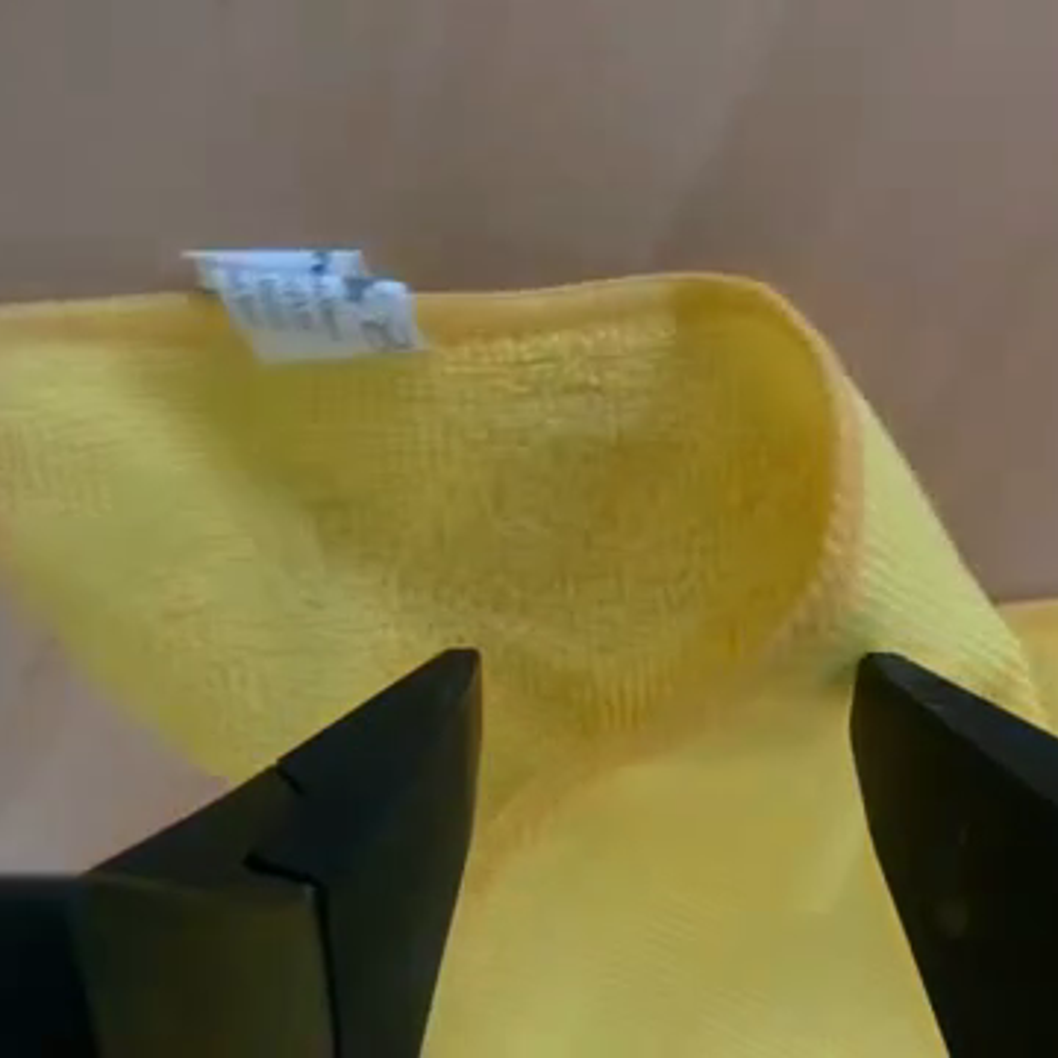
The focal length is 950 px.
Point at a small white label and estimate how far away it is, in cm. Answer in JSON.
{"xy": [304, 301], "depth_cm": 11.2}
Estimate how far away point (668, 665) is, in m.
0.13
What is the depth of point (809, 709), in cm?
13.0
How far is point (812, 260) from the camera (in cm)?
12.5
